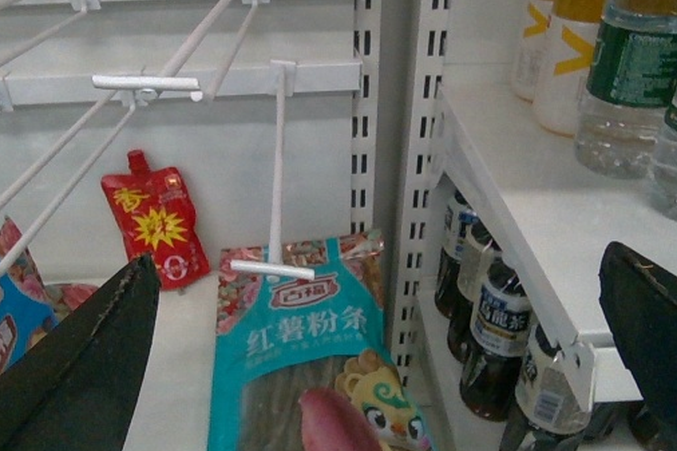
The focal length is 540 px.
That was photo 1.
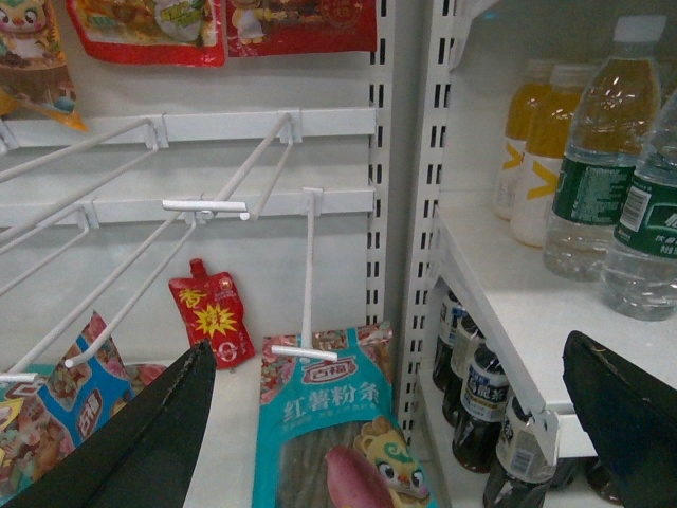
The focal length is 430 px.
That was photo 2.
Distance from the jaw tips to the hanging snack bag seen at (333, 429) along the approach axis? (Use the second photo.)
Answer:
Close to 257 millimeters.
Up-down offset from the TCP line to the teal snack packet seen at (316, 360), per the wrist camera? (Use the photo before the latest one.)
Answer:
Around 349 millimeters down, I think.
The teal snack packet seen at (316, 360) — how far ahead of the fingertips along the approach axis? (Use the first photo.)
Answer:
Around 261 millimeters forward.
